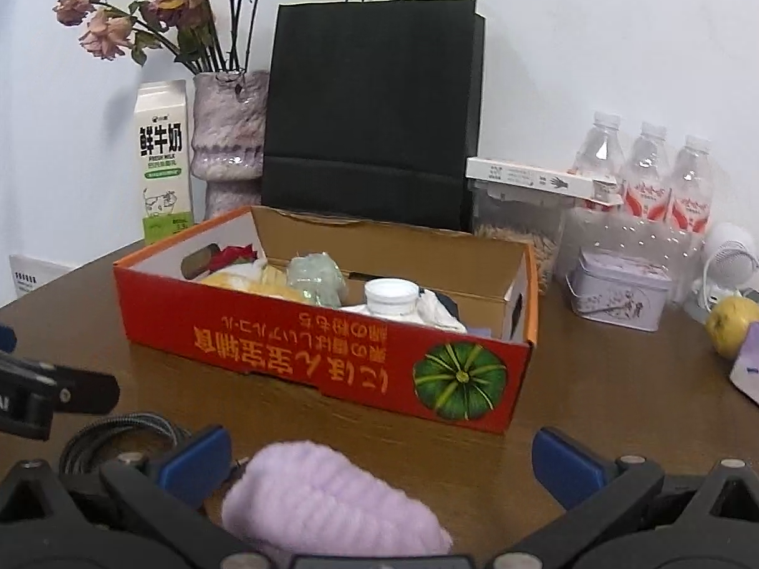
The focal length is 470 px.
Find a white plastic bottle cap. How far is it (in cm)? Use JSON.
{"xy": [387, 296], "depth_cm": 34.7}
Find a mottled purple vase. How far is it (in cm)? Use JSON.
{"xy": [227, 136], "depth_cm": 53.6}
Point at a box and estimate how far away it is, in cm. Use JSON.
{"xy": [370, 361], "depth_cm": 29.8}
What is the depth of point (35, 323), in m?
0.386
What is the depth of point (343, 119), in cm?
50.2
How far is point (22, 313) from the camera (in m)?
0.402
